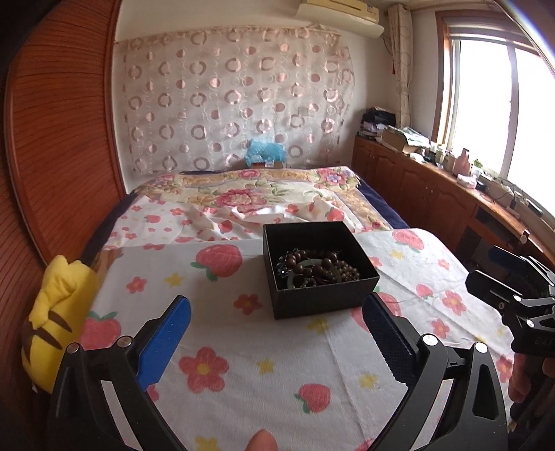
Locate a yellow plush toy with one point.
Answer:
(55, 318)

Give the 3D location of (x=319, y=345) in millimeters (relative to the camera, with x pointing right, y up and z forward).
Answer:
(48, -125, 218)

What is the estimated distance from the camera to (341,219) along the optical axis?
79.5 cm

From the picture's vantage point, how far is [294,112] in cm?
180.2

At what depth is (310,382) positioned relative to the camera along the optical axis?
0.593ft

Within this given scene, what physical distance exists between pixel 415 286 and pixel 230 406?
313 mm

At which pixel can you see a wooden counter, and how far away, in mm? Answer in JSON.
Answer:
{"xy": [450, 187], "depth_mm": 1027}

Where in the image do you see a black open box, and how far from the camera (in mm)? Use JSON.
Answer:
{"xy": [320, 296], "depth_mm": 229}

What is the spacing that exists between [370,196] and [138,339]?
1.322 meters

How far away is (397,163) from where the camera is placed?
1518 millimetres

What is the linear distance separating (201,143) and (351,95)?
5.163ft

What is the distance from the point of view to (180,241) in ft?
2.421

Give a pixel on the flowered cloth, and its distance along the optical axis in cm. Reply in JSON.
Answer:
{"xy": [243, 365], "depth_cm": 19.4}

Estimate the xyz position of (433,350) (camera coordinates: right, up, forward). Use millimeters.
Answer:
(56, -41, 53)

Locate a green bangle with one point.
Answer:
(318, 269)

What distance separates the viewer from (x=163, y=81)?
4.399 feet

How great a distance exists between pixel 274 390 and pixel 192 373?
88 millimetres

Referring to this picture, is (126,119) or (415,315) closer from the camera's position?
(415,315)

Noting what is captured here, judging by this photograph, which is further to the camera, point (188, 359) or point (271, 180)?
point (271, 180)

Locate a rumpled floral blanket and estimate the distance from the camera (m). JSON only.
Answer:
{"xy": [249, 198], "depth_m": 1.121}

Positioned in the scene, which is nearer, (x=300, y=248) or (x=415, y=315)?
(x=415, y=315)

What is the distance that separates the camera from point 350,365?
19.5 centimetres

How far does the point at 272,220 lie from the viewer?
861mm
